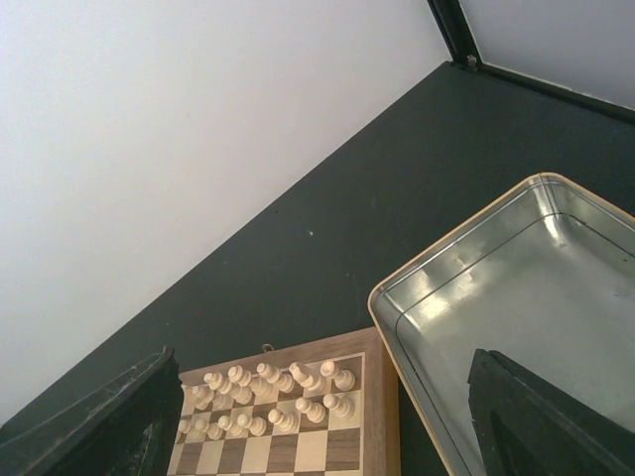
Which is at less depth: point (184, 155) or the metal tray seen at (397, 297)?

the metal tray seen at (397, 297)

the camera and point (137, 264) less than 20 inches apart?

no

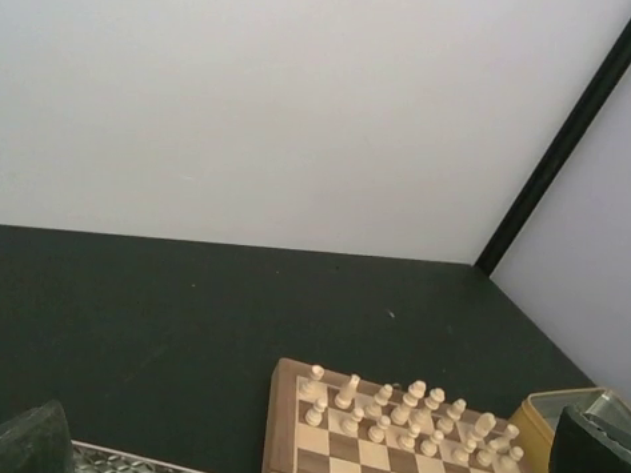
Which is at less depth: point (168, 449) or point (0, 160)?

point (168, 449)

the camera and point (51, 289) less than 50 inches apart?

yes

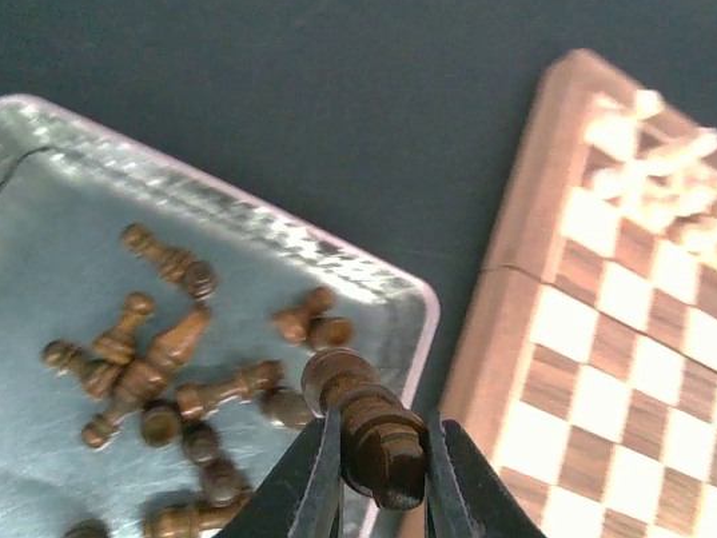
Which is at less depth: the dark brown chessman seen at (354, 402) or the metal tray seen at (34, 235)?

the dark brown chessman

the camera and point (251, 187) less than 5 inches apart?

no

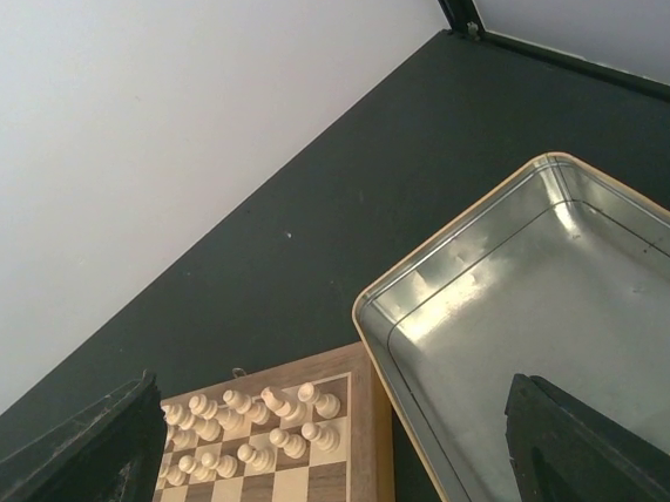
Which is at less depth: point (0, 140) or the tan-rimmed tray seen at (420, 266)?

the tan-rimmed tray seen at (420, 266)

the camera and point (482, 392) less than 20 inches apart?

yes

